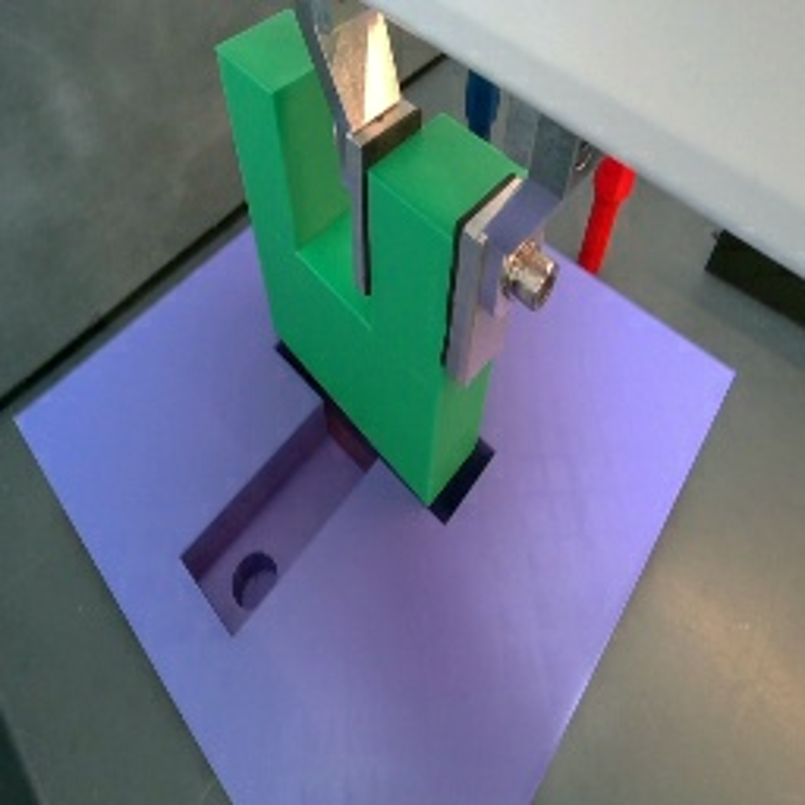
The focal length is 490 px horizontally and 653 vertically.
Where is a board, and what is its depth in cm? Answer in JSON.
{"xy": [551, 567], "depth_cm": 18.1}
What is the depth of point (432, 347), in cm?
14.4
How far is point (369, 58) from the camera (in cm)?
12.8
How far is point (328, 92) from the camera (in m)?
0.128
